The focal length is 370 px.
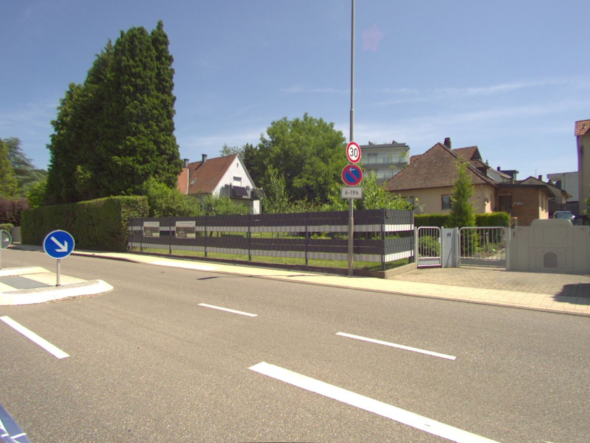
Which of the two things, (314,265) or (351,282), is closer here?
(351,282)

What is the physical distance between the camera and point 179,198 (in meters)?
20.2

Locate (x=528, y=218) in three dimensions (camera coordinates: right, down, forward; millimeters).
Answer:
(18572, -215, 30152)

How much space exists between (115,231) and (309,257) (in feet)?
40.6

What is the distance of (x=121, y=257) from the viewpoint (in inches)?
651

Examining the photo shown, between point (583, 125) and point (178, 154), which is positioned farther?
point (583, 125)

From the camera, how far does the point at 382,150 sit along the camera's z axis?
61.6 metres

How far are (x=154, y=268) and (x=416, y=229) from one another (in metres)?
9.14

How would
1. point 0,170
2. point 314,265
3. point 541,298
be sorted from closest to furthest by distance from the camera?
point 541,298, point 314,265, point 0,170

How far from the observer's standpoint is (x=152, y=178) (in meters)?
21.9

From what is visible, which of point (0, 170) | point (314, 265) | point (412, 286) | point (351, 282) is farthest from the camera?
point (0, 170)

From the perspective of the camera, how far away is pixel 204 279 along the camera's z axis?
10.5 metres

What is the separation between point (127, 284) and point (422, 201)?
88.3 ft

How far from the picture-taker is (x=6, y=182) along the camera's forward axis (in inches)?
1750

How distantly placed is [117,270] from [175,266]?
6.42 feet

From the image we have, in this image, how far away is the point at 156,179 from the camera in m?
21.8

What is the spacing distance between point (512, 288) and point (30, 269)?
1526cm

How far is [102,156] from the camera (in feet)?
73.3

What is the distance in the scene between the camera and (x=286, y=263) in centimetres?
1211

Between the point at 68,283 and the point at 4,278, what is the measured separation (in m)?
2.71

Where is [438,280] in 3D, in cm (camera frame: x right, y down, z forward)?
(372, 149, 976)

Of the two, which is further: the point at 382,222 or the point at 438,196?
the point at 438,196

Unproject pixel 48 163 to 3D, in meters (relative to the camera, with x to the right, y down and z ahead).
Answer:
(-19.46, -4.43, 28.29)
